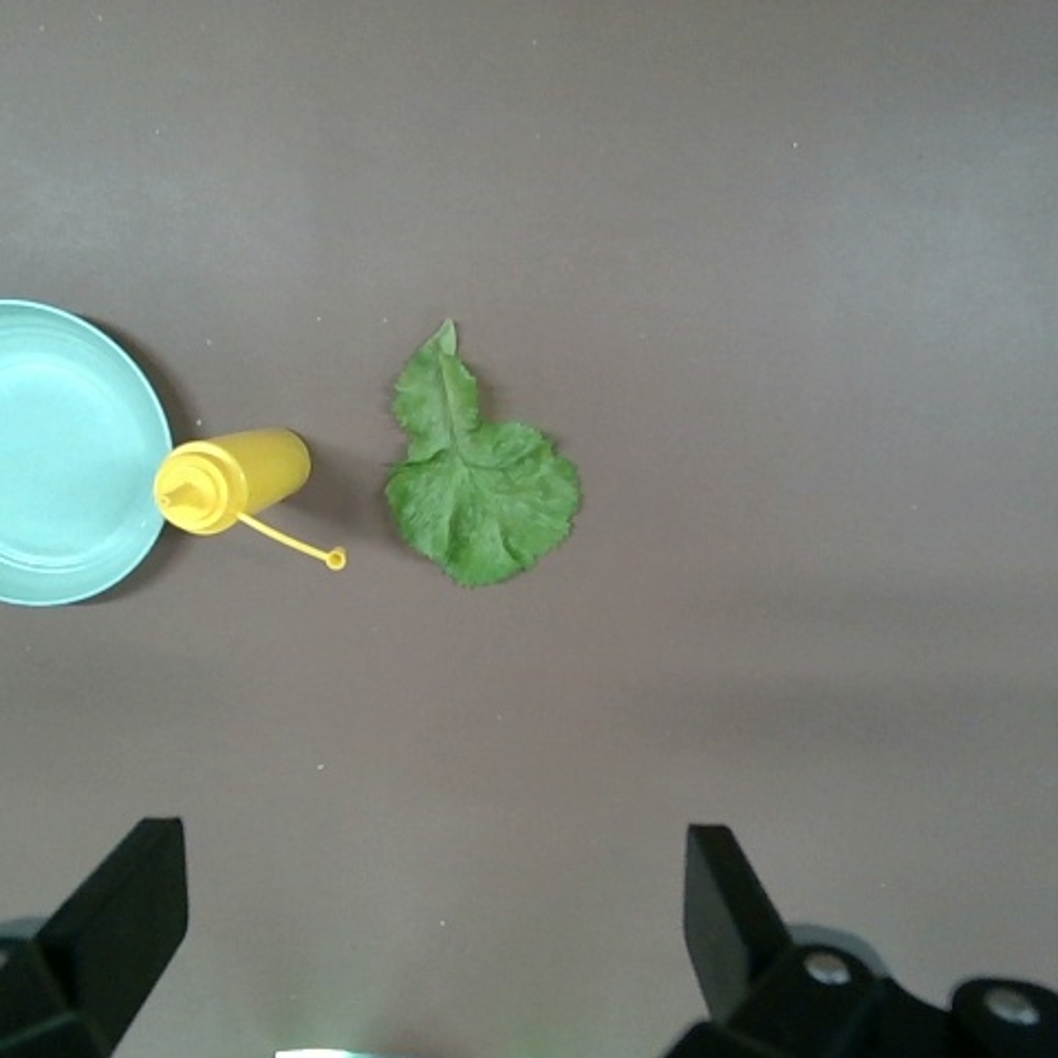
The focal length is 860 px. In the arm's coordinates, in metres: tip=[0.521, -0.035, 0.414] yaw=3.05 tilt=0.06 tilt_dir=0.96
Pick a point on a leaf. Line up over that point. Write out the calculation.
Leaf: pixel (486, 497)
Going straight down, the gripper lands at: (495, 519)
Gap right in the picture ≈ -0.006 m
Gap up in the picture ≈ 0.015 m
Picture right, in the arm's axes = (cos(yaw), sin(yaw)) = (cos(3.05), sin(3.05)) = (-0.996, 0.091)
Picture up, in the arm's axes = (-sin(yaw), cos(yaw)) = (-0.091, -0.996)
Move = gap right · picture right + gap up · picture up = -0.006 · (-0.996, 0.091) + 0.015 · (-0.091, -0.996) = (0.005, -0.015) m
Target = tip + move = (0.521, -0.035) + (0.005, -0.015) = (0.526, -0.050) m
Distance to move = √(0.005² + (-0.015)²) = 0.016 m
Lined up before the move (within 0.02 m)? 0.016 < 0.02, so yes
